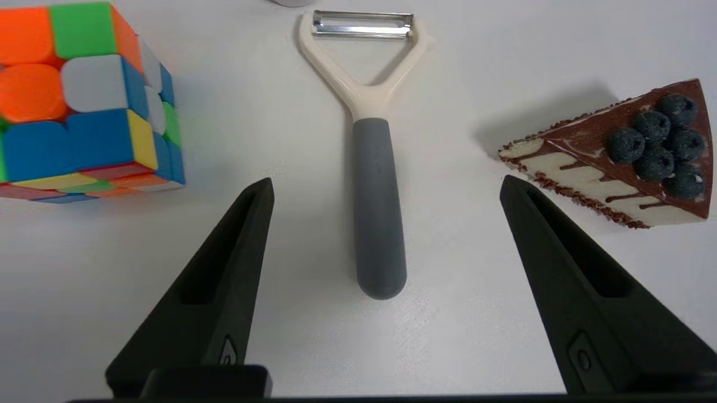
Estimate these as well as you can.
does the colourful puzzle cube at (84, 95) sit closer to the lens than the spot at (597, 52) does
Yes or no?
Yes

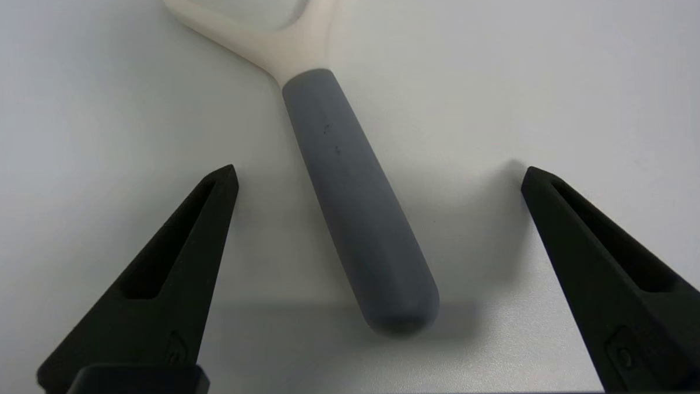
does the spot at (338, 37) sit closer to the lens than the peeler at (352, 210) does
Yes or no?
No

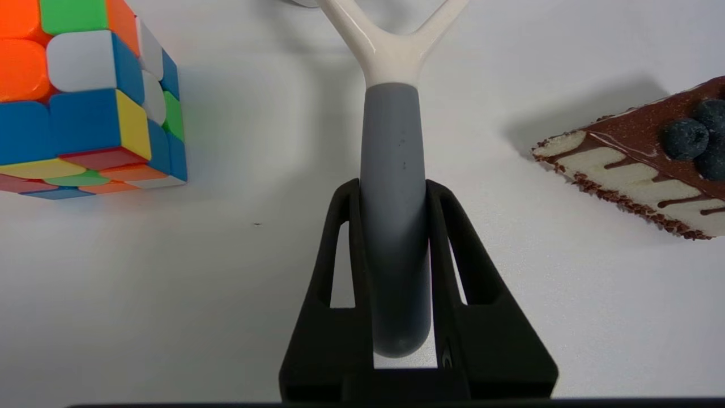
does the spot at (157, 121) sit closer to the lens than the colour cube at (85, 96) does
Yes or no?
No

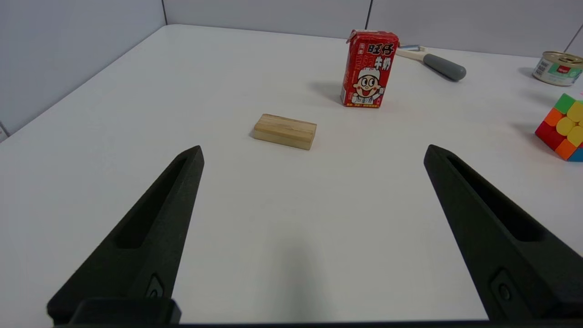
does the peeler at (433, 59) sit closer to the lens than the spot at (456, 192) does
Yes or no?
No

